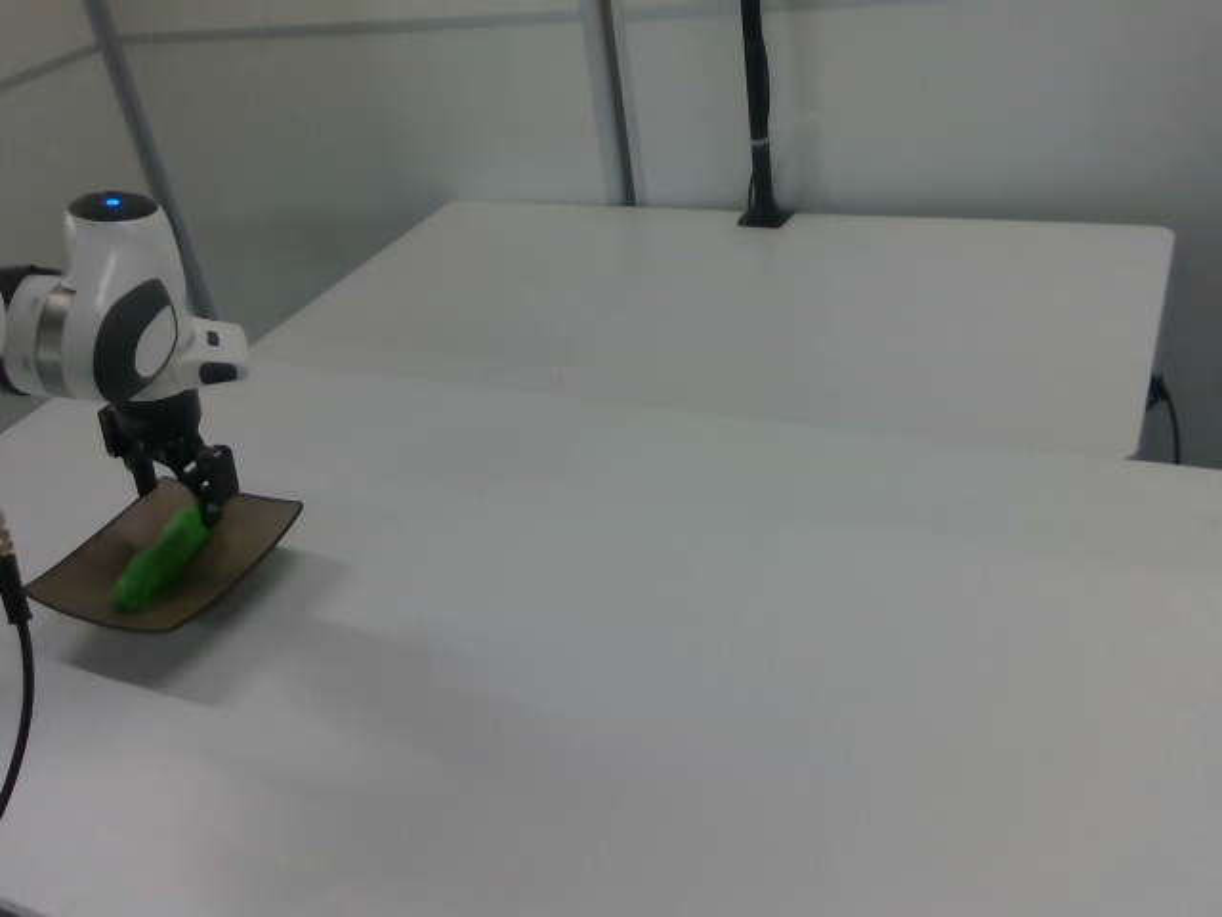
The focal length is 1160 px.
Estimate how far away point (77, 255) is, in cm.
92.5
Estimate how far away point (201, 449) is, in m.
1.107
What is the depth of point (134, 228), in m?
0.939
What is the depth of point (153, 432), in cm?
107.6
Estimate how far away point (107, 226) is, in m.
0.931
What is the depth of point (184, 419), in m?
1.086
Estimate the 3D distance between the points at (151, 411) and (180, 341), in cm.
7.8
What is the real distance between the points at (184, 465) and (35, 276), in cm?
25.5
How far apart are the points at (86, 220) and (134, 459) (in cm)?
29.2
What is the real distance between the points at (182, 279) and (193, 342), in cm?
6.5
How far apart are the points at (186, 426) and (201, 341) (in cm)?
8.9
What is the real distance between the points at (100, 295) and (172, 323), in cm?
7.5
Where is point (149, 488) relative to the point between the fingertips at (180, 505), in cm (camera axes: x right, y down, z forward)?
-3.5, -1.7, 0.8
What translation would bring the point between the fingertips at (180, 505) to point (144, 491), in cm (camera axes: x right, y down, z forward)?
-3.8, -1.4, 0.2
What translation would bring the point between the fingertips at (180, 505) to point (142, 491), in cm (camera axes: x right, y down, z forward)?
-3.9, -1.4, -0.1
